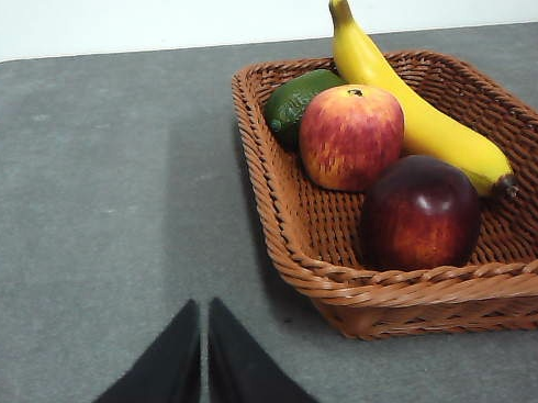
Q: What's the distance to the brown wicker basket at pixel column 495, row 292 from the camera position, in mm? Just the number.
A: 204
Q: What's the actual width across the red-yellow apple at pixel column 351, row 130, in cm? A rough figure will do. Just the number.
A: 7
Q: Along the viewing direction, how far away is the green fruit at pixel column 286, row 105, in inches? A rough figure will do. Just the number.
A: 15
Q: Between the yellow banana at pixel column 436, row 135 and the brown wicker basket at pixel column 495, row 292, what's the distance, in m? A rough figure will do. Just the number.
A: 0.16
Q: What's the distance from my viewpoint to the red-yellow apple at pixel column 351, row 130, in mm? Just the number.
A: 319
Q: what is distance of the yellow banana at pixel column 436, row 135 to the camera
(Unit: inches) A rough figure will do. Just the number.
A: 13
